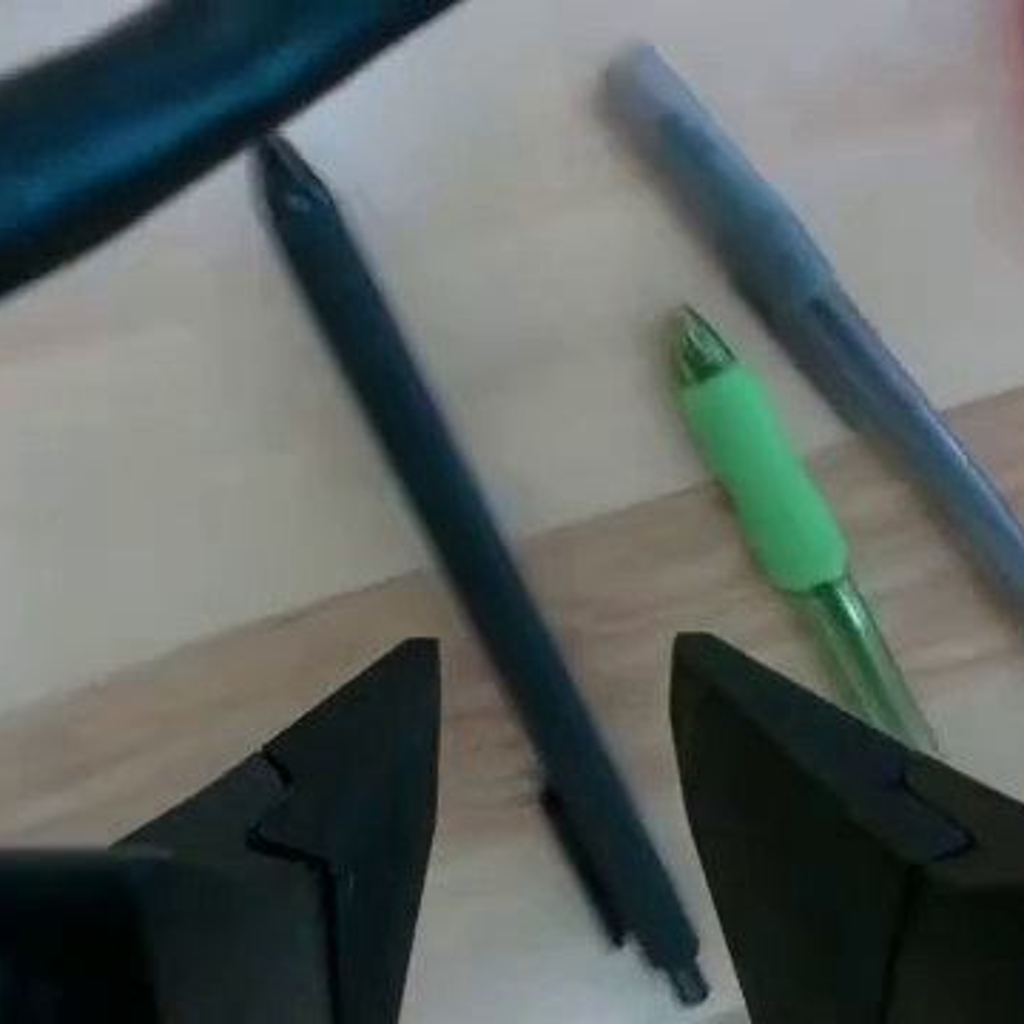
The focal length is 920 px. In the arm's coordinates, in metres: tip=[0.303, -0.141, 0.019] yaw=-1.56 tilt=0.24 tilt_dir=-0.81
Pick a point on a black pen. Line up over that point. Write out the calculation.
Black pen: pixel (459, 556)
Going straight down, the gripper lands at: (513, 616)
Offset right in the picture ≈ -0.008 m
Offset up in the picture ≈ 0.009 m
Picture right, in the arm's axes = (cos(yaw), sin(yaw)) = (cos(-1.56), sin(-1.56)) = (0.011, -1.000)
Picture up, in the arm's axes = (-sin(yaw), cos(yaw)) = (1.000, 0.011)
Move = offset right * picture right + offset up * picture up = -0.008 * (0.011, -1.000) + 0.009 * (1.000, 0.011) = (0.009, 0.008) m
New position = tip + move = (0.303, -0.141) + (0.009, 0.008) = (0.312, -0.133) m
Length of the move = sqrt(0.009^2 + 0.008^2) = 0.012 m
Lined up to begin with (within 0.02 m)? 0.012 < 0.02, so yes
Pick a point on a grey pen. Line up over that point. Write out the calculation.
Grey pen: pixel (886, 413)
Going straight down, the gripper lands at: (513, 616)
Offset right in the picture ≈ 0.058 m
Offset up in the picture ≈ 0.028 m
Picture right, in the arm's axes = (cos(yaw), sin(yaw)) = (cos(-1.56), sin(-1.56)) = (0.011, -1.000)
Picture up, in the arm's axes = (-sin(yaw), cos(yaw)) = (1.000, 0.011)
Move = offset right * picture right + offset up * picture up = 0.058 * (0.011, -1.000) + 0.028 * (1.000, 0.011) = (0.029, -0.058) m
New position = tip + move = (0.303, -0.141) + (0.029, -0.058) = (0.332, -0.199) m
Length of the move = sqrt(0.029^2 + (-0.058)^2) = 0.065 m
Lined up to begin with (within 0.02 m)? 0.065 >= 0.02, so no
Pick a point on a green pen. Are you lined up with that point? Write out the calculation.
Green pen: pixel (775, 499)
Going straight down, the gripper lands at: (513, 616)
Offset right in the picture ≈ 0.037 m
Offset up in the picture ≈ 0.017 m
Picture right, in the arm's axes = (cos(yaw), sin(yaw)) = (cos(-1.56), sin(-1.56)) = (0.011, -1.000)
Picture up, in the arm's axes = (-sin(yaw), cos(yaw)) = (1.000, 0.011)
Move = offset right * picture right + offset up * picture up = 0.037 * (0.011, -1.000) + 0.017 * (1.000, 0.011) = (0.017, -0.037) m
New position = tip + move = (0.303, -0.141) + (0.017, -0.037) = (0.320, -0.178) m
Length of the move = sqrt(0.017^2 + (-0.037)^2) = 0.041 m
Lined up (within 0.02 m)? 0.041 >= 0.02, so no
